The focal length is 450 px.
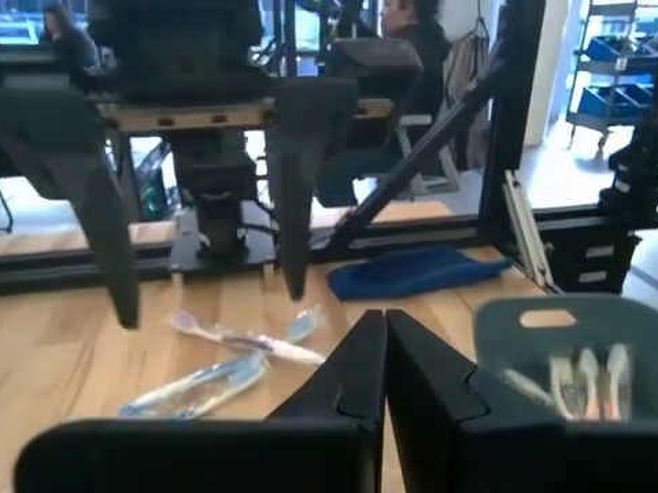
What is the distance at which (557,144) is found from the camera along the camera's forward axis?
3914mm

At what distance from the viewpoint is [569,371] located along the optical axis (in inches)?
13.09

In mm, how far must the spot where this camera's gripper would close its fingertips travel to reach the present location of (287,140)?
86

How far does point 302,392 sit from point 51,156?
12.8 centimetres

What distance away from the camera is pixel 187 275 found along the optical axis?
1.762 feet

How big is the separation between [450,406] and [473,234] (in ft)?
1.862

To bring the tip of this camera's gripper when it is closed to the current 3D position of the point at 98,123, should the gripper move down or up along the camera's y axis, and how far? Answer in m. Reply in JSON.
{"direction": "up", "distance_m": 0.062}

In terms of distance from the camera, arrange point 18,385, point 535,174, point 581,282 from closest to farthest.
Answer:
point 18,385 → point 581,282 → point 535,174

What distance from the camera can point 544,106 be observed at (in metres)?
3.918

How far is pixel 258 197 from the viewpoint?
1.882 ft

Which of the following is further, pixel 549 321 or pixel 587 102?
pixel 587 102

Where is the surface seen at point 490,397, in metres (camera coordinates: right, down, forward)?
(0.023, 0.022, 0.062)

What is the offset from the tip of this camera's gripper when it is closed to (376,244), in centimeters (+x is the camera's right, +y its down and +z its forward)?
(4.7, -2.3, 46.7)

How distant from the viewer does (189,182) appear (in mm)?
496

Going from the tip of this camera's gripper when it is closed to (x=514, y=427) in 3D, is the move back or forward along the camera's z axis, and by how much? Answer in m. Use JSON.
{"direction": "back", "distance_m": 0.065}

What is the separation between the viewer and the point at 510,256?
1.887ft

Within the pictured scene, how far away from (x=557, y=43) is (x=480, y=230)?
4.142 metres

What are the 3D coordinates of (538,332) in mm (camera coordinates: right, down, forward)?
(170, 70, 350)

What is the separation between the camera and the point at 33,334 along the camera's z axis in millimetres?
454

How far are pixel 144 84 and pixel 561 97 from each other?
184.41 inches

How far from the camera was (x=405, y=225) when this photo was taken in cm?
62.2

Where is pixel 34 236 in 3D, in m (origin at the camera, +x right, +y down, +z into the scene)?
(-0.431, -0.015, 0.667)

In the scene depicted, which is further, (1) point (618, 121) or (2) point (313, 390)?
(1) point (618, 121)

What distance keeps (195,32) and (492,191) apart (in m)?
0.482

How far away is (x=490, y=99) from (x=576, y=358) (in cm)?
31.9

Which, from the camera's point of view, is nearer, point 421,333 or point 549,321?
point 421,333

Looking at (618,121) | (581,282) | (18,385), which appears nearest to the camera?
(18,385)
